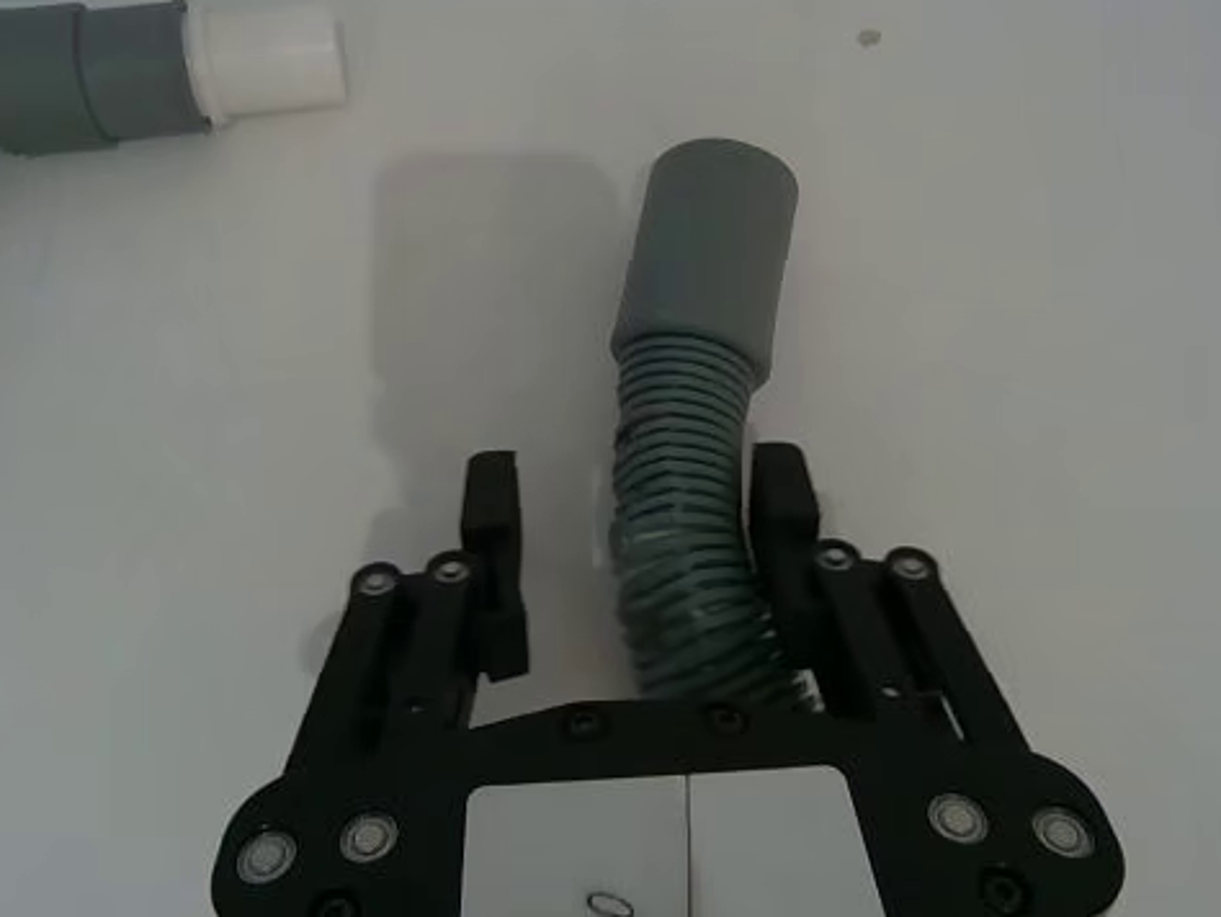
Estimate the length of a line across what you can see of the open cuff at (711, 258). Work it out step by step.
True size ≈ 2.2 cm
Edge pixels: (634, 243), (781, 273)
Size in the image = √((781 - 634)² + (273 - 243)²) = 150 px
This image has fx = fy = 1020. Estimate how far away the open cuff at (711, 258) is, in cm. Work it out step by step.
Depth = focal length × true size / size in the image = 1020 × 2.2 / 150 = 15.0 cm
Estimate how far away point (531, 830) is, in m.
0.09
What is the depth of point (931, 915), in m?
0.08
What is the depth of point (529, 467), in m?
0.16
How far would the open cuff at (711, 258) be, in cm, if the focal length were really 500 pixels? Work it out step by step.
Depth = focal length × true size / size in the image = 500 × 2.2 / 150 = 7.3 cm
